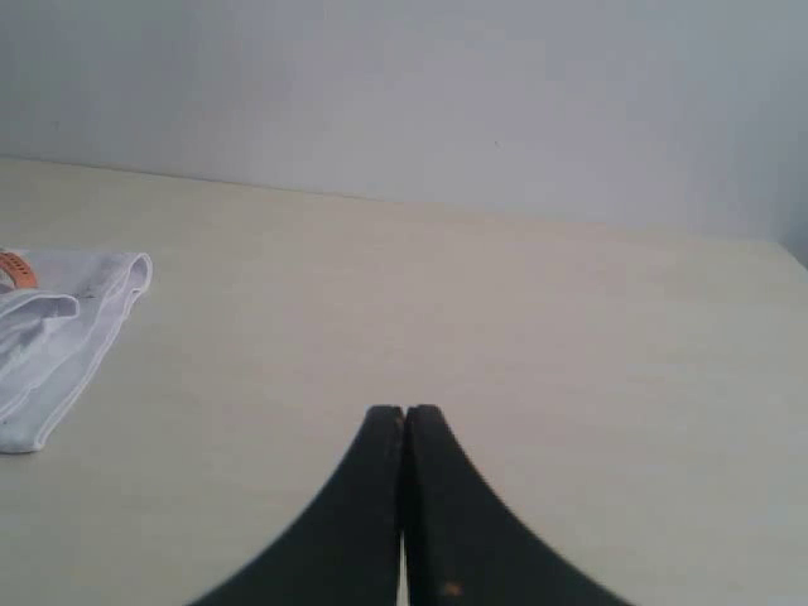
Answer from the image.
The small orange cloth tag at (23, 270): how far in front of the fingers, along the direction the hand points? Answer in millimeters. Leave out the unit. 332
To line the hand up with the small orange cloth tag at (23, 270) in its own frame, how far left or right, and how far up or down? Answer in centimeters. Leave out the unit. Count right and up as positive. (-27.1, -8.2)
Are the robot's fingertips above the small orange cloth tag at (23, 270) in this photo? no
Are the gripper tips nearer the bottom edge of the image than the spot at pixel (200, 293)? yes
